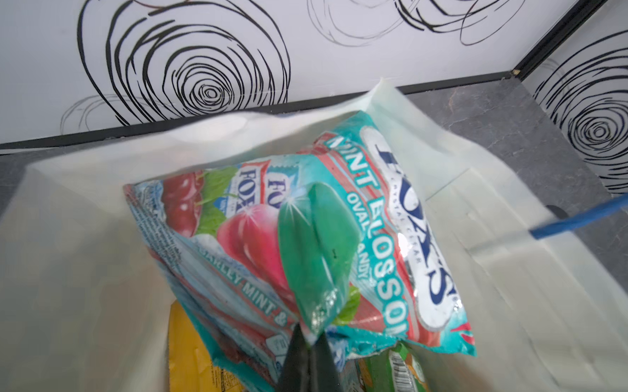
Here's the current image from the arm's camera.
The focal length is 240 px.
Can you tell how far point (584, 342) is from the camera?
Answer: 12.3 cm
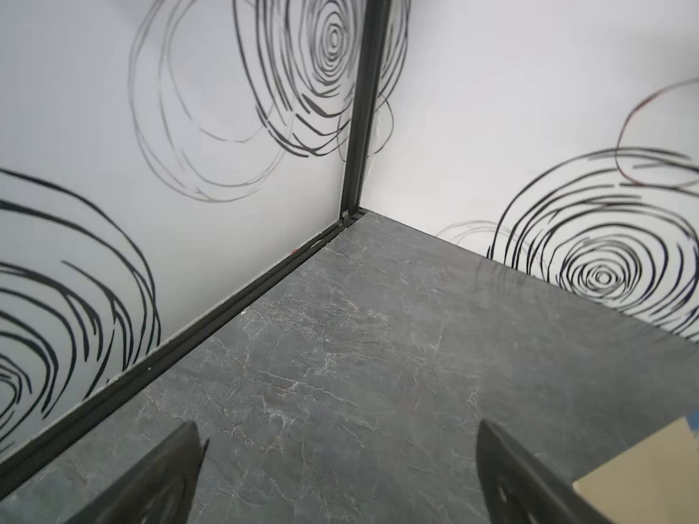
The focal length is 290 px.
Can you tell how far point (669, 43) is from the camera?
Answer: 35.0 cm
